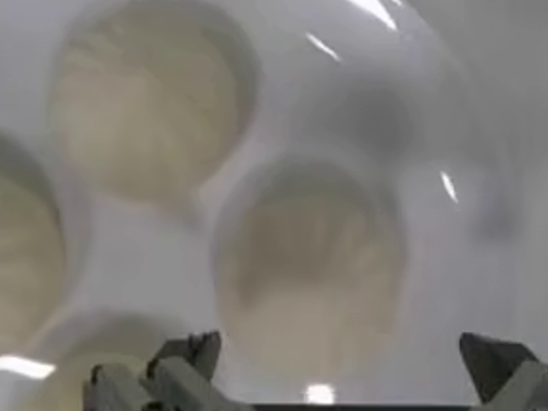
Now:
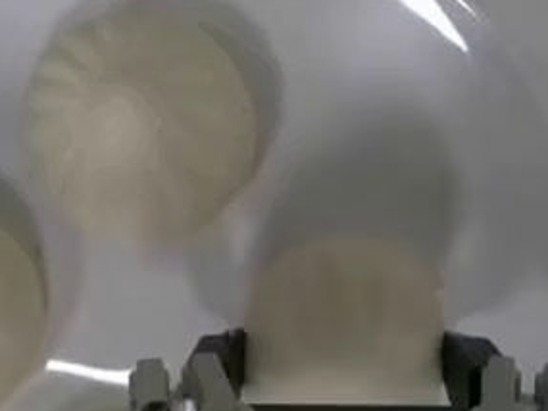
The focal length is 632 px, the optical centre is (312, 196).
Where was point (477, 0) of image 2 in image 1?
[417, 7]
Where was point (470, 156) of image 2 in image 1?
[414, 131]
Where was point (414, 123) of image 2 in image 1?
[369, 105]
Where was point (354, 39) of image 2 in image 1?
[319, 36]
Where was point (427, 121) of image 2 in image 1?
[380, 103]
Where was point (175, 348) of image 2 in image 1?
[173, 292]
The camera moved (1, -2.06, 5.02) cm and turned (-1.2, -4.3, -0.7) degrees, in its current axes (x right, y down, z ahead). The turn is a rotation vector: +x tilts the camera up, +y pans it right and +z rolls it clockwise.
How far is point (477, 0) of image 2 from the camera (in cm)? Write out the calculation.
In image 1: (417, 7)
Lens distortion: small
Corrected for the turn = (417, 7) rotated by (1.2, 4.3, 0.7) degrees = (470, -9)
Parallax in y = -9 - 0 = -9 px, too small to triangulate
Depth by eye ≈ 25.7 cm
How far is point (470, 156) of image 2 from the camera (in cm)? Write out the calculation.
In image 1: (414, 131)
Lens distortion: small
Corrected for the turn = (414, 131) rotated by (1.2, 4.3, 0.7) degrees = (465, 118)
Parallax in y = 118 - 156 = -38 px
Pixels from centre = 118 - 196 = -78 px
Depth = (focal length × move down - pixels from centre × move ahead) / parallax = (632 × (-2.06) - (-78) × 5.02) / (-38) = (-1301.92 - (-391.56)) / (-38) = -910.36 / (-38) = 24.0 cm
